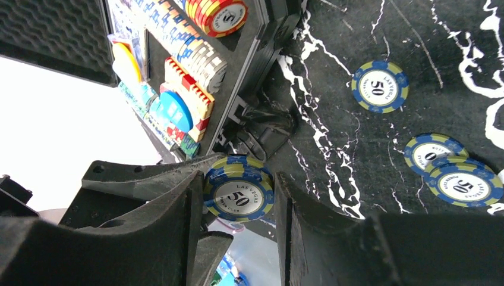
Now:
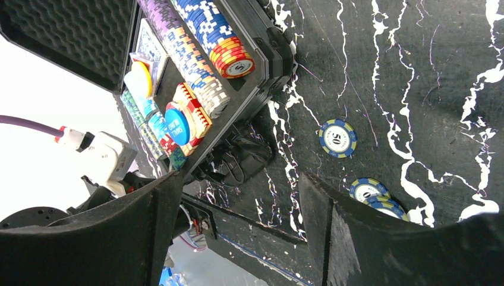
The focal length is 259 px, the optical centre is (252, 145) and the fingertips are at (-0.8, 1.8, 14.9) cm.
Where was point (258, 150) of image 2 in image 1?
[276, 121]
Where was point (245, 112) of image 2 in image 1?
[250, 77]
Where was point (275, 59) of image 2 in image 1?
out of view
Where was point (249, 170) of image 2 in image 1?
[270, 146]
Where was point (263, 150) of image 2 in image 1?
[282, 120]
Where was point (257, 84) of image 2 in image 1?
[256, 35]
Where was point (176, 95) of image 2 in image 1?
[167, 74]
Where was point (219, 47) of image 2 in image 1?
out of view
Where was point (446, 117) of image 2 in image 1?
out of view
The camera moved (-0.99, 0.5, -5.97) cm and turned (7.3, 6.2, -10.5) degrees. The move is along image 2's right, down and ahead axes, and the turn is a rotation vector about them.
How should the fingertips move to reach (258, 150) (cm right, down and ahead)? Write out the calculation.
Same point in image 1: (276, 121)
Lens distortion: small
Corrected for the turn = (276, 121) rotated by (-7.3, -6.2, 10.5) degrees = (249, 156)
Shift in x = 249 - 258 = -9 px, too small to triangulate
Depth by eye ≈ 31.9 cm
Right of the camera = (x - centre x) × depth / focal length = (258 - 252) × 31.9 / 259 = 0.7 cm
Down from the camera = (y - centre y) × depth / focal length = (150 - 145) × 31.9 / 259 = 0.6 cm
Offset = (right, down, depth) - fingertips = (0.7, 0.6, 31.9) - (-0.8, 1.8, 14.9) = (1.5, -1.2, 17.0) cm
Between the fingers? no
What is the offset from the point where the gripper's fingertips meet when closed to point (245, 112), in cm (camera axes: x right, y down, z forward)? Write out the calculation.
Same point in image 1: (250, 77)
Lens distortion: small
Corrected for the turn = (250, 77) rotated by (-7.3, -6.2, 10.5) degrees = (232, 109)
Shift in x = 232 - 245 = -13 px
Pixels from centre = 232 - 252 = -20 px
Depth = (focal length × move right - pixels from centre × move ahead) / shift = (259 × (-0.99) - (-20) × (-5.97)) / (-13) = (-256.41 - 119.4) / (-13) = -375.81 / (-13) = 28.9 cm
Right of the camera = (x - centre x) × depth / focal length = (245 - 252) × 28.9 / 259 = -0.8 cm
Down from the camera = (y - centre y) × depth / focal length = (112 - 145) × 28.9 / 259 = -3.7 cm
Offset = (right, down, depth) - fingertips = (-0.8, -3.7, 28.9) - (-0.8, 1.8, 14.9) = (0.0, -5.5, 14.0) cm
Between the fingers? no
